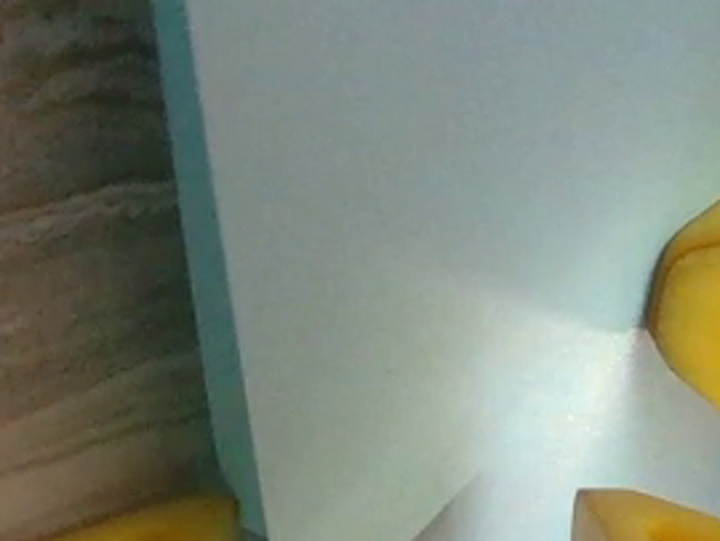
nearer the camera? the point at [278, 78] or the point at [460, 521]
Answer:
the point at [278, 78]
nearer the camera? the point at [636, 153] or the point at [84, 371]
Answer:
the point at [84, 371]
nearer the camera? the point at [545, 499] or the point at [446, 235]
Answer:
the point at [446, 235]
How far do you reckon the point at [313, 537] is from the point at [84, 371]?
Answer:
about 0.032 m
The point at [313, 537] is how far from the camera?
Answer:
about 0.103 m
distance from the point at [278, 78] to the point at [545, 499]?
Answer:
about 0.076 m
Work out how far the point at [636, 153] is from the point at [460, 521].
Answer:
about 0.046 m
